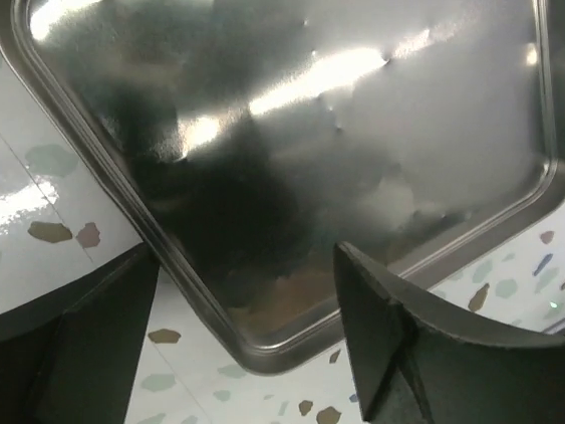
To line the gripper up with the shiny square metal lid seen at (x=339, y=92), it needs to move 37 millimetres right.
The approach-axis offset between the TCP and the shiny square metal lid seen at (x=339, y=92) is 46 millimetres.
